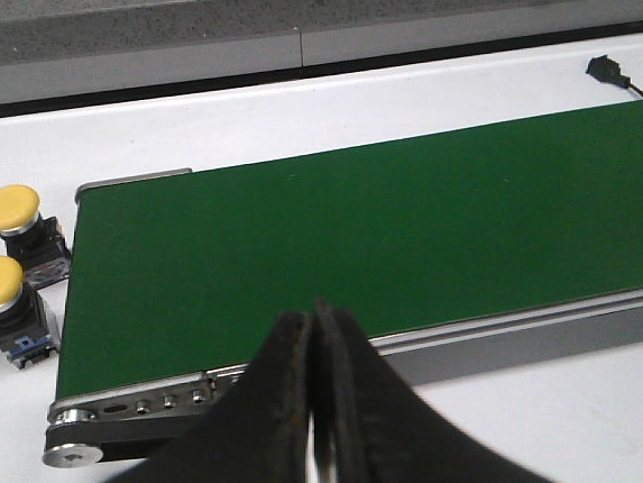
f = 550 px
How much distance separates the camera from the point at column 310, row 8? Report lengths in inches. 19.6
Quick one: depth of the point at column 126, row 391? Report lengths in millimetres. 283
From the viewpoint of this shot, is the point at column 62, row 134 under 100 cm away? Yes.
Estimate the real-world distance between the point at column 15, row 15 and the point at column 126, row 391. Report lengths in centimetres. 36.1
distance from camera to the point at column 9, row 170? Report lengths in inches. 19.0
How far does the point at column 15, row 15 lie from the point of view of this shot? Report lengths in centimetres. 46.1
